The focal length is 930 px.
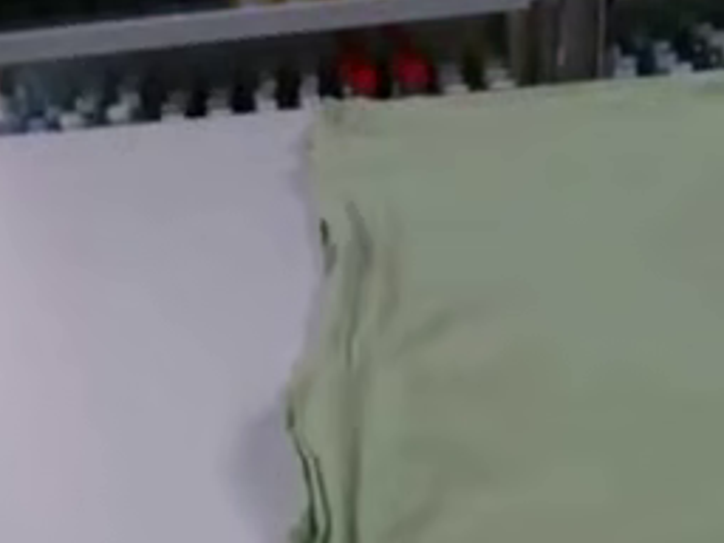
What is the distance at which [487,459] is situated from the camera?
28.9cm

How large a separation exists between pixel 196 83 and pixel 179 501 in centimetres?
140.2

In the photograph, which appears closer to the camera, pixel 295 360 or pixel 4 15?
pixel 295 360

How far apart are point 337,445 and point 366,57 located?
1298 mm

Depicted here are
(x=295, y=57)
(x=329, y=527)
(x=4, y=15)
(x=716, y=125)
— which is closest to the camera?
(x=329, y=527)

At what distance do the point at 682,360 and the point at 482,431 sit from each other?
0.270 ft

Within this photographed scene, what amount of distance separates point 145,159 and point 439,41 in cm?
111.2

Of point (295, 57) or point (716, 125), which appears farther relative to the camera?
point (295, 57)

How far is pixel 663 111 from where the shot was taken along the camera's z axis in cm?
55.5

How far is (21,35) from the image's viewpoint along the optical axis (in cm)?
133.5

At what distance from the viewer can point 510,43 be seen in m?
1.581

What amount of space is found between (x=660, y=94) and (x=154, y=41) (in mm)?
950

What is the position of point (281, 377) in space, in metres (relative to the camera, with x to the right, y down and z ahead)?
(-0.030, 0.040, 0.341)

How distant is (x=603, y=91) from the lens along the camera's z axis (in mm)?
596

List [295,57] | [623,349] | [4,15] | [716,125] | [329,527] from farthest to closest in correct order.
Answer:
[295,57], [4,15], [716,125], [623,349], [329,527]

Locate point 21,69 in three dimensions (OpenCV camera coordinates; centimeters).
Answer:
(-60.0, -35.2, 164.6)

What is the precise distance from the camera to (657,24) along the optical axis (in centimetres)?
163.5

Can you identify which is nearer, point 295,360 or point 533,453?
point 533,453

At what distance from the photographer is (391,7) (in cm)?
136.4

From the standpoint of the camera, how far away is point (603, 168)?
48.9 centimetres

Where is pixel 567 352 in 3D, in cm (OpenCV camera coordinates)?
(7.4, 3.0, 34.0)

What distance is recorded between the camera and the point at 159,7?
1368 millimetres

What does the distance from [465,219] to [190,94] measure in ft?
3.869
